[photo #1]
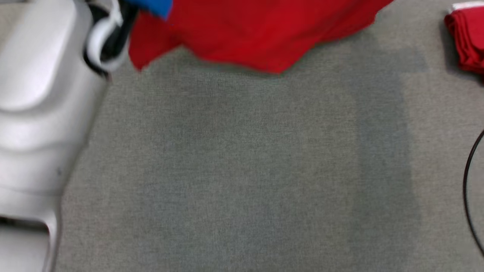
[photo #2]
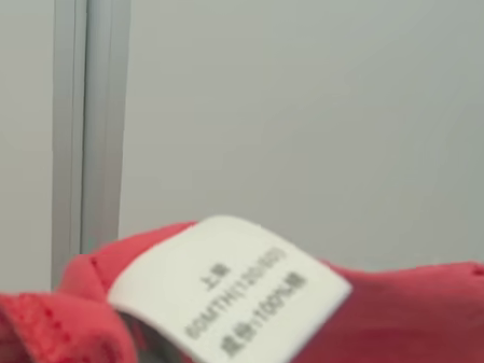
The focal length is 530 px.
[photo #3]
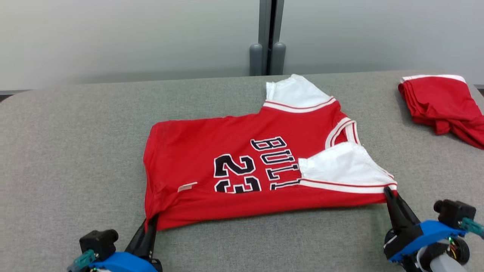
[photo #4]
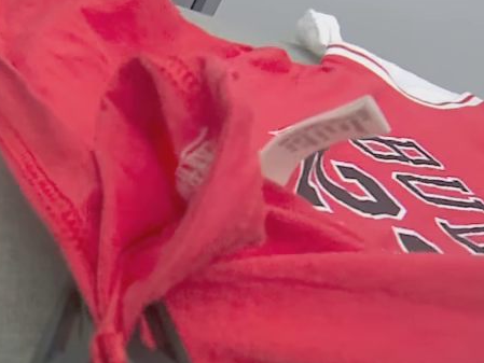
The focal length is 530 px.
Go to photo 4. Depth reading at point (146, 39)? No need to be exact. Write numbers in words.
Twenty-four centimetres.

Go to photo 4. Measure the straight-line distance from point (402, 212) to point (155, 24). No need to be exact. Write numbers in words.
Fourteen centimetres.

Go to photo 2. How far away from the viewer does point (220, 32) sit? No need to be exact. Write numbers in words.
Fifty-two centimetres.

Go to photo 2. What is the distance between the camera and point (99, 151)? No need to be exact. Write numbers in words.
Forty-six centimetres.

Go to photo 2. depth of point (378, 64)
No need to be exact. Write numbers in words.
Sixty-five centimetres.

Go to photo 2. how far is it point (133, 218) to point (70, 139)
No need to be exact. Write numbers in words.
Ten centimetres.

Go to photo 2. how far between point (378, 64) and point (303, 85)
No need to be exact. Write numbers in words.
Eleven centimetres.

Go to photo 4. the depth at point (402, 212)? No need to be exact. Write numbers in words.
Twenty-seven centimetres.

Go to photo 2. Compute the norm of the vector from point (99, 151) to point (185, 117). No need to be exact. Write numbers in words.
Nine centimetres.

